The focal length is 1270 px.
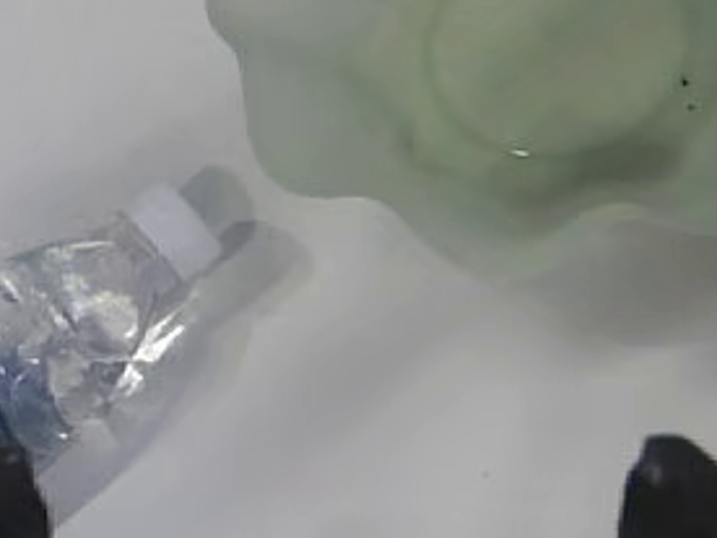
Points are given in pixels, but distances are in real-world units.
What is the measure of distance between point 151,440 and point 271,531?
53mm

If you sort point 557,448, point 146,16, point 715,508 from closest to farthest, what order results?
point 715,508 < point 557,448 < point 146,16

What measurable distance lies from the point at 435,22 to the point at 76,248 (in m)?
0.155

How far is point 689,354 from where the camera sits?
0.398m

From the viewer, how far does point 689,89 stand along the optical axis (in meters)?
0.431

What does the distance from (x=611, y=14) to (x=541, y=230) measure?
0.090 meters

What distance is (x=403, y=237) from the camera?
434 millimetres

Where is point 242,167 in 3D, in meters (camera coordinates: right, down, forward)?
(-0.042, -0.037, 0.461)

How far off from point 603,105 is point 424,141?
2.46 inches

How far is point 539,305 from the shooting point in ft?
1.360

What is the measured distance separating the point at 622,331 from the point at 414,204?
77 millimetres

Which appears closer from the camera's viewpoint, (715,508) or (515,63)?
(715,508)

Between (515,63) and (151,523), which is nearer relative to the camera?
(151,523)

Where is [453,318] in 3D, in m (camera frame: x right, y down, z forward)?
(0.031, 0.016, 0.419)

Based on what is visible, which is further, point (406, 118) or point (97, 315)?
point (406, 118)

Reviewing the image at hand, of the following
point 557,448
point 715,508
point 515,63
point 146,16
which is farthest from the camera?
point 146,16

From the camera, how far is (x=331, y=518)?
401 millimetres

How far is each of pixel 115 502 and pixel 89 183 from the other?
0.404ft

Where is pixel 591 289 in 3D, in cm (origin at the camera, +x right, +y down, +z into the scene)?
(7.5, 0.7, 41.3)

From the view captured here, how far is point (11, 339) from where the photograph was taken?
40.2cm

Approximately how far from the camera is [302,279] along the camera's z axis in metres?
0.436

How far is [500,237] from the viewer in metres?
0.409

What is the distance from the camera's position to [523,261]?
1.326 feet
